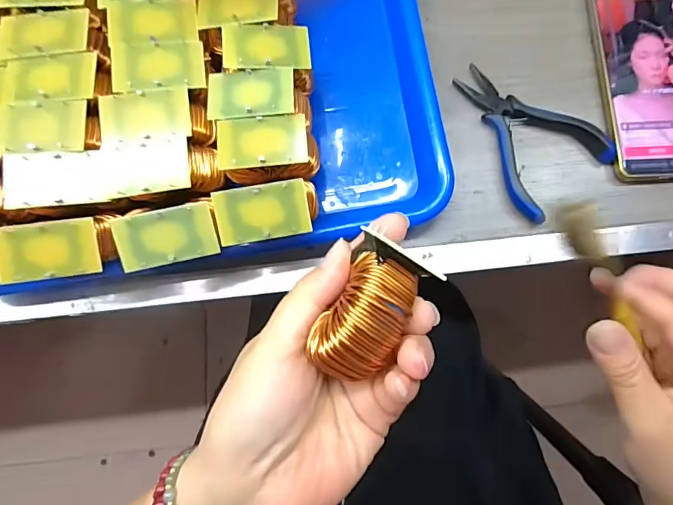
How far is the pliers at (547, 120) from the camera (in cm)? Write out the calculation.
Edges: (452, 81), (615, 160)
True span across the line of sight ≈ 12.9 cm
Span in pixels = √((615 − 452)² + (160 − 81)²) = 181 px
Focal length ≈ 430 px
Distance = focal length × true span / span in pixels = 430 × 12.9 / 181 = 30.6 cm
